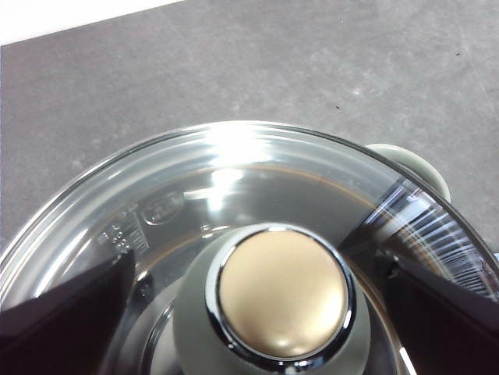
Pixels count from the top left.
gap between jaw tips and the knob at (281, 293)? 0.028 meters.
